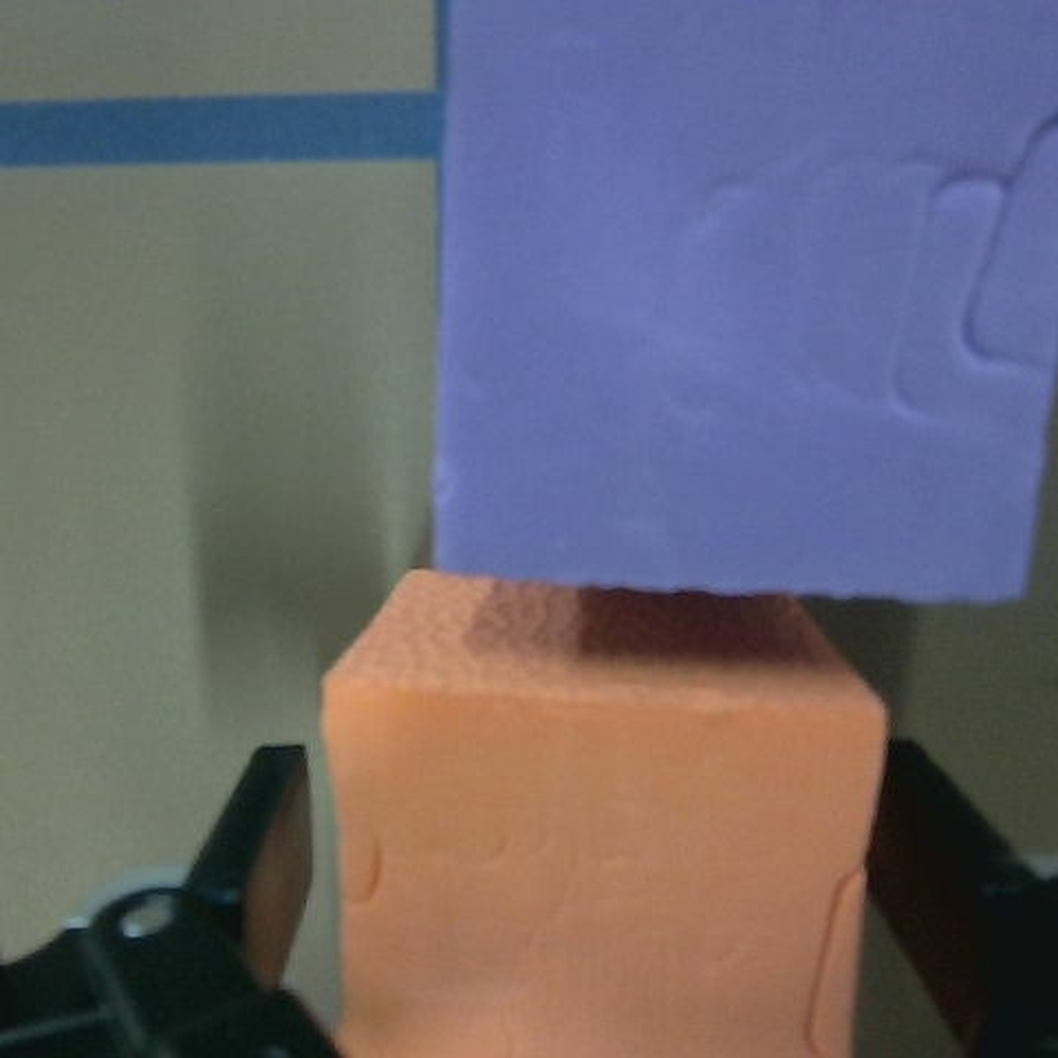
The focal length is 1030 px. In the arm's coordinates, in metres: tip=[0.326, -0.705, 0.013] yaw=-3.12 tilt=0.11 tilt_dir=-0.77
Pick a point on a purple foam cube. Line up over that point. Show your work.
Purple foam cube: at (759, 289)
Spot straight below the gripper: (585, 775)
Gap right in the image ≈ 0.017 m
Gap up in the image ≈ 0.068 m
Image right, in the arm's axes = (cos(yaw), sin(yaw)) = (cos(-3.12), sin(-3.12)) = (-1.000, -0.022)
Image up, in the arm's axes = (-sin(yaw), cos(yaw)) = (0.022, -1.000)
Move = gap right × image right + gap up × image up = 0.017 × (-1.000, -0.022) + 0.068 × (0.022, -1.000) = (-0.016, -0.068) m
Target = tip + move = (0.326, -0.705) + (-0.016, -0.068) = (0.310, -0.773) m
Length of the move = √((-0.016)² + (-0.068)²) = 0.070 m
Lined up before the move (within 0.02 m)? 0.070 ≥ 0.02, so no
